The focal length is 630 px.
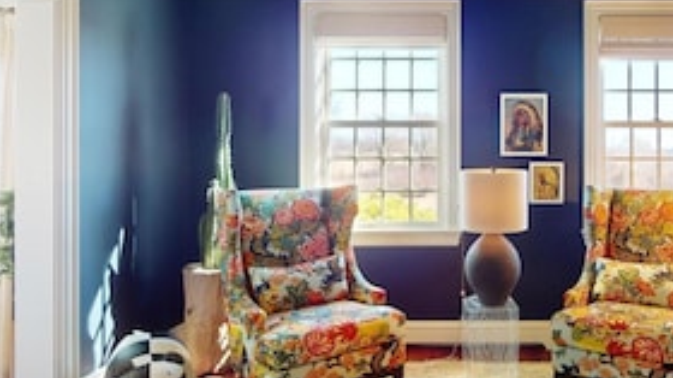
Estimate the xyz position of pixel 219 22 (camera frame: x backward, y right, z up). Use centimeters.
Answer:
(-470, -76, 118)

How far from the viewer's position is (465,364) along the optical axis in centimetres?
393

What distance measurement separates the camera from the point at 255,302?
142 inches

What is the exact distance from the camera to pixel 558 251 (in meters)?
4.22

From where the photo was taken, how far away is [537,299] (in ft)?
14.0

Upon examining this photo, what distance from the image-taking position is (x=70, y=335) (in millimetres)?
3604

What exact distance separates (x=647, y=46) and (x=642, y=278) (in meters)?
1.76

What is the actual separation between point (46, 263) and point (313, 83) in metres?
1.95

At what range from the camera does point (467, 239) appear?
14.3ft

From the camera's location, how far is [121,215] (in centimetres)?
402

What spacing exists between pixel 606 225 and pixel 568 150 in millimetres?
848

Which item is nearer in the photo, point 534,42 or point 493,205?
point 493,205

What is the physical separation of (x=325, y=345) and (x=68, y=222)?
1.41 m

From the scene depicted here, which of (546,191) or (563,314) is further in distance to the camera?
(546,191)

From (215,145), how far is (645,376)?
3182mm

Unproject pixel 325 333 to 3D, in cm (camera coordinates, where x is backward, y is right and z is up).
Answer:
(-326, -2, -71)

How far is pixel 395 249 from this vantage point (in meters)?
4.51

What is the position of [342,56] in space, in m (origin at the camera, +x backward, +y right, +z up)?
(-4.61, 0.08, 0.96)

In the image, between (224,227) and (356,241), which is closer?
(224,227)

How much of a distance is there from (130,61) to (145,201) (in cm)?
85

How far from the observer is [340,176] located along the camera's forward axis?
466cm
